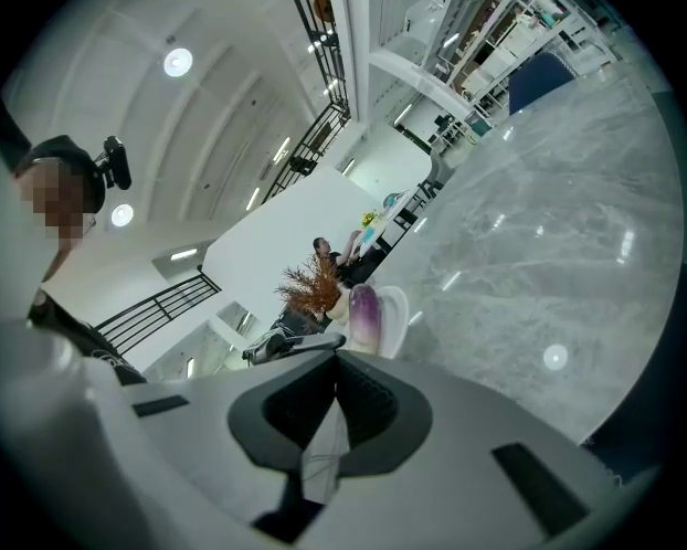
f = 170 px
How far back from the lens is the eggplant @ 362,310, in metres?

about 0.22 m

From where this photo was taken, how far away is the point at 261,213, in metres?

about 3.12 m

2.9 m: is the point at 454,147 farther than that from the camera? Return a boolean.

true

